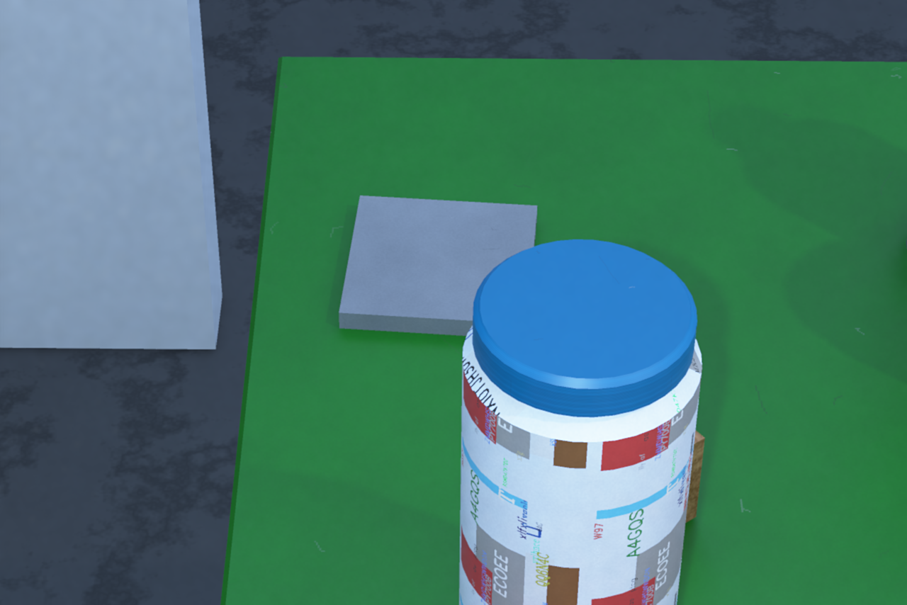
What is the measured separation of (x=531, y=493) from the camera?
2.179ft

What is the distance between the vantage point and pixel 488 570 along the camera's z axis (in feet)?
2.293

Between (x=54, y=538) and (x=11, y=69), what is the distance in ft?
1.299

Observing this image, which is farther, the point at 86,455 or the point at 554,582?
the point at 86,455

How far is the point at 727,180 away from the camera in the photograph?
95.0 cm

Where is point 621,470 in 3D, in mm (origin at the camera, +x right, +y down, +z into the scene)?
(48, 48, 655)

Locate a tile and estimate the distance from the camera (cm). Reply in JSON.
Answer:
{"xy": [426, 261], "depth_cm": 89.7}

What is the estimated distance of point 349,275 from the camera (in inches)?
35.06

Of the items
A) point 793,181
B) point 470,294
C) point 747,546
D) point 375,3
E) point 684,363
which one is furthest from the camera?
point 375,3

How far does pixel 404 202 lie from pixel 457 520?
0.556 ft

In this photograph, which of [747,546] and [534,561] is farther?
[747,546]

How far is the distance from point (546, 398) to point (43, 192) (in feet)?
4.622

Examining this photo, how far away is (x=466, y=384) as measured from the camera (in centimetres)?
66.6

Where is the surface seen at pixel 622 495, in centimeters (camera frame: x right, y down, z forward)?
(4.9, 5.6, 66.3)

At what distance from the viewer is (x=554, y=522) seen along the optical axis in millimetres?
669

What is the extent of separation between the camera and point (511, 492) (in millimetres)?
669

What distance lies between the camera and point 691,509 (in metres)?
0.800

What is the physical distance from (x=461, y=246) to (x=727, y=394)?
12.5 cm
